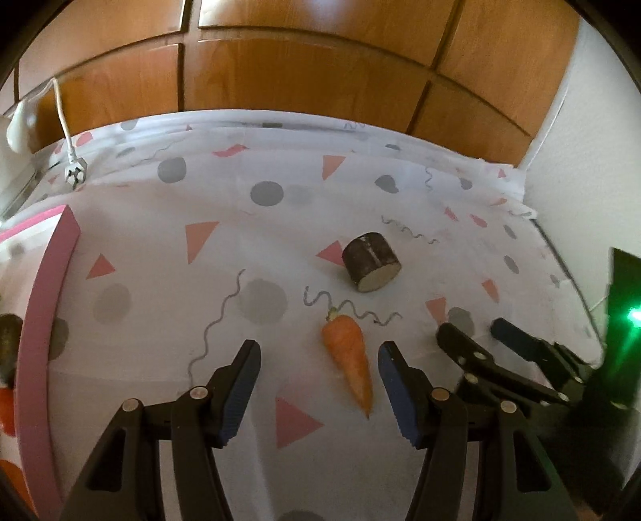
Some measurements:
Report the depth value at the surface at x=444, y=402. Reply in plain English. The image puts the surface at x=444, y=402 at a depth of 0.07 m.
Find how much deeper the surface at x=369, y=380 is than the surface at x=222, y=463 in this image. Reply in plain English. The difference in camera distance, the surface at x=369, y=380 minus the surface at x=222, y=463, is 0.04 m.
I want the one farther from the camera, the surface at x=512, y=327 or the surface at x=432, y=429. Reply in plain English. Comparing the surface at x=432, y=429 and the surface at x=512, y=327, the more distant object is the surface at x=512, y=327.
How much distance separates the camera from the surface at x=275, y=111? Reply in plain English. The distance from the camera to the surface at x=275, y=111 comes out to 0.30 m.
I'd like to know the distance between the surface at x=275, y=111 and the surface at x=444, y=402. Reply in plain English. A string stretched from the surface at x=275, y=111 to the surface at x=444, y=402 would measure 0.38 m.
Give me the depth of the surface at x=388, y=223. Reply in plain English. From where the picture was taken, the surface at x=388, y=223 is about 0.22 m away.
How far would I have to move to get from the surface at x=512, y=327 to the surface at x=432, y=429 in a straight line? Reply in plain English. The distance from the surface at x=512, y=327 to the surface at x=432, y=429 is 0.15 m.
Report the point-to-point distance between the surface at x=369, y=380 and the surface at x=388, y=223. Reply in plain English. Taking depth into account, the surface at x=369, y=380 and the surface at x=388, y=223 are 0.15 m apart.
